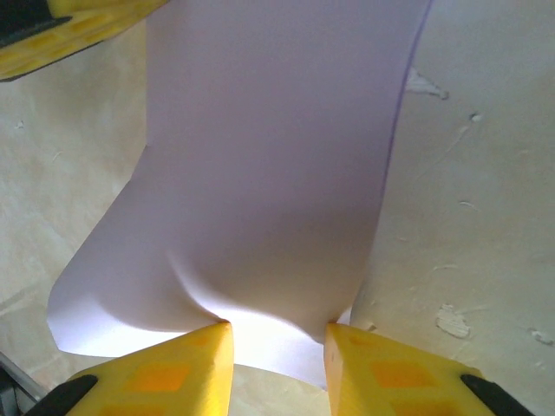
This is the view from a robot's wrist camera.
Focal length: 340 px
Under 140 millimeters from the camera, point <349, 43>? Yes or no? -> Yes.
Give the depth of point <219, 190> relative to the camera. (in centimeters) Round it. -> 10 centimeters.
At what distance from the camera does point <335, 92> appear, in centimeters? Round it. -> 8 centimeters.
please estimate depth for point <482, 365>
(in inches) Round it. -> 3 inches.
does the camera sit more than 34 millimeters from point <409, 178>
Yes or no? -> Yes.
